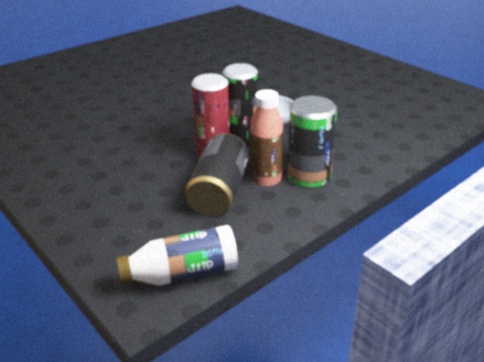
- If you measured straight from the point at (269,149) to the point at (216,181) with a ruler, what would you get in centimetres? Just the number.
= 10.3
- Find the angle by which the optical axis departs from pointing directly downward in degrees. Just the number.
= 55
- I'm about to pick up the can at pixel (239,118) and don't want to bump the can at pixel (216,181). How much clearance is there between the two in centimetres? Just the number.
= 5.1
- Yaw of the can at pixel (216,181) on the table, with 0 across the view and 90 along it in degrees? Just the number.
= 79
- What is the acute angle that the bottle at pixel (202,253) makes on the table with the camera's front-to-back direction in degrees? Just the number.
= 75
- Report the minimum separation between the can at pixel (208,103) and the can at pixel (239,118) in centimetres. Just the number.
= 0.6
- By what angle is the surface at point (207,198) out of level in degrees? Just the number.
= 90
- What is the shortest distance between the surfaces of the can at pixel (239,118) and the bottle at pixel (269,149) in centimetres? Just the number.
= 5.5
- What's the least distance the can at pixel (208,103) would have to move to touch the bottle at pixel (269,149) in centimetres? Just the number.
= 5.2
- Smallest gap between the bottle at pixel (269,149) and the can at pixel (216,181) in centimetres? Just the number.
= 0.5
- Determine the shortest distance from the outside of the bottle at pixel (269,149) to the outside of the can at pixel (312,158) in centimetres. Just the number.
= 0.9
